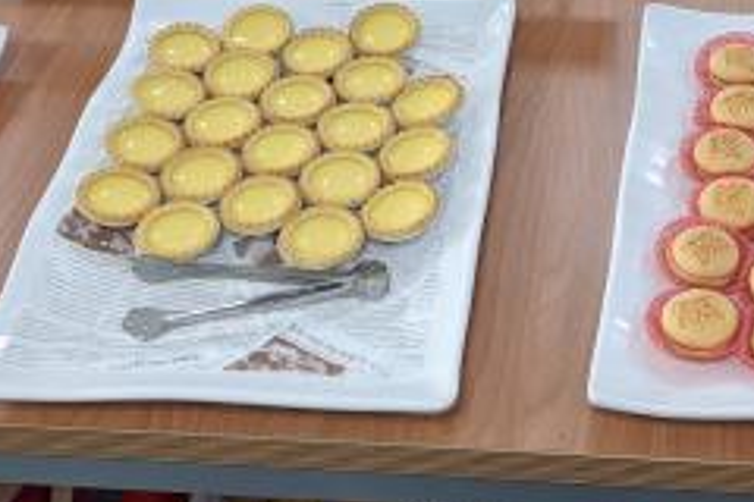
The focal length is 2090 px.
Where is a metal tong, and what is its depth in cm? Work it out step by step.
Position in the image: (290, 293)
Edge pixels: (127, 312), (387, 277)
Span in pixels = √((387 - 127)² + (312 - 277)²) = 262 px
Real span ≈ 16.9 cm
Distance from the camera = focal length · real span / span in pixels = 2090 · 16.9 / 262 = 134.8 cm
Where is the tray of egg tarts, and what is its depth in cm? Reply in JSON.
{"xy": [265, 208], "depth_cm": 140.7}
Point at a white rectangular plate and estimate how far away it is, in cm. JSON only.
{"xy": [196, 365], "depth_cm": 131.2}
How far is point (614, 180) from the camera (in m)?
1.437
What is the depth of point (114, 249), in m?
1.389
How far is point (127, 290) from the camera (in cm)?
136.6
